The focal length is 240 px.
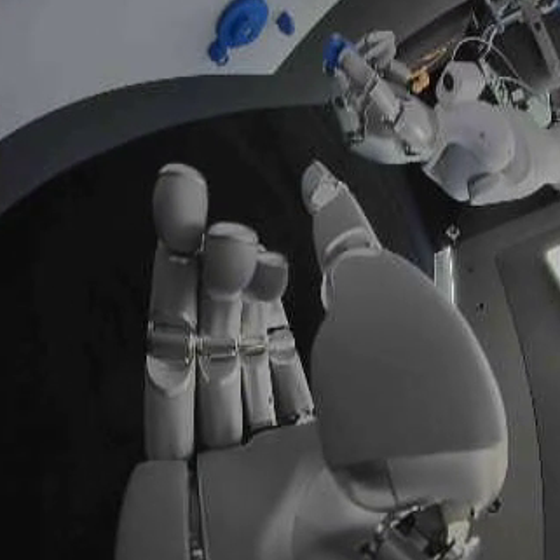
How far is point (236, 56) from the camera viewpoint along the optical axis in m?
0.26

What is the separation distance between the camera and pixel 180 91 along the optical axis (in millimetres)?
264

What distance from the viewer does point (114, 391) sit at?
1.278 ft

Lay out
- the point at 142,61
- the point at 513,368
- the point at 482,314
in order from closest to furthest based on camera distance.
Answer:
1. the point at 142,61
2. the point at 513,368
3. the point at 482,314

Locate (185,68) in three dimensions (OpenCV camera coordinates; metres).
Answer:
(-0.116, -0.194, 0.226)

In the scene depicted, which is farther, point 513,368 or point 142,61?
point 513,368

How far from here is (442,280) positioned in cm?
212.6

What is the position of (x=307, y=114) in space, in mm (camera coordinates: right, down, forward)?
(132, -722, 1161)

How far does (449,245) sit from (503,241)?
727 millimetres

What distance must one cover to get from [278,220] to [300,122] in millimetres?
547

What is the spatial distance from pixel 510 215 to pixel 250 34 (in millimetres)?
2952

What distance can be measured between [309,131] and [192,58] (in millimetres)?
1031

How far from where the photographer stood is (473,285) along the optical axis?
175.7 cm

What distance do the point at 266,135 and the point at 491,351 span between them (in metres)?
1.87

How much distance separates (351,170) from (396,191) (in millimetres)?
872

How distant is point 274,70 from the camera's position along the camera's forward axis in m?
0.35

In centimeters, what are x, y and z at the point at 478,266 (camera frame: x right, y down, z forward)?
(198.8, -12.5, 183.1)

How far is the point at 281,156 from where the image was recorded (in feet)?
3.02

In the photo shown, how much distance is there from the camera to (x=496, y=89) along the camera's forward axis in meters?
1.19

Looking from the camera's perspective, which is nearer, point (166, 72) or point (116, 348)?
point (166, 72)

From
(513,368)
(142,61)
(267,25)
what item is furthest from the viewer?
(513,368)

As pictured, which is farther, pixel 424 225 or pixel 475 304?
pixel 424 225

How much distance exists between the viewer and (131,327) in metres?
0.45
